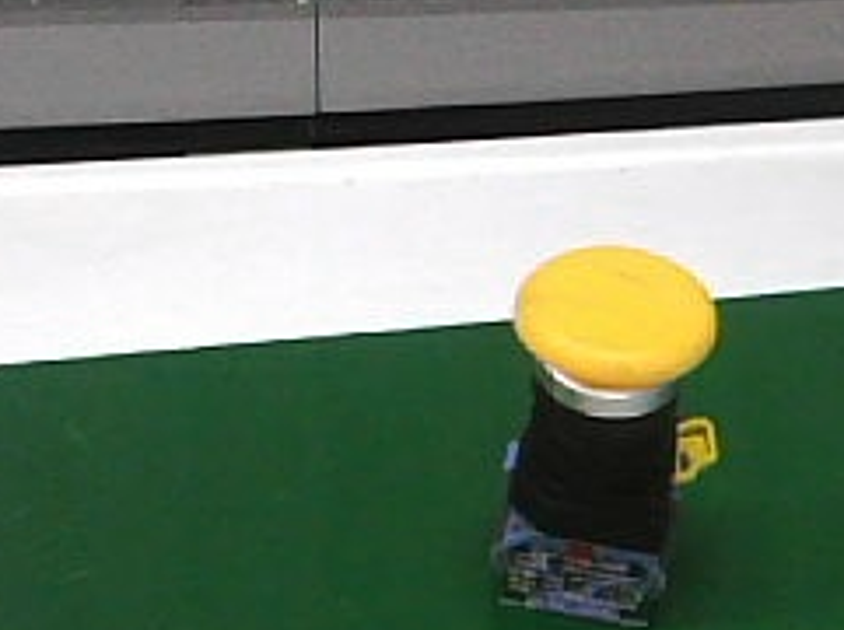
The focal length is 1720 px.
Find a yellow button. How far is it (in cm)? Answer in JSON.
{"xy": [614, 320], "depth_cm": 31.9}
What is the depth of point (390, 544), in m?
0.381
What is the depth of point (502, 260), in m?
0.567
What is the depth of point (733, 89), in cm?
62.6
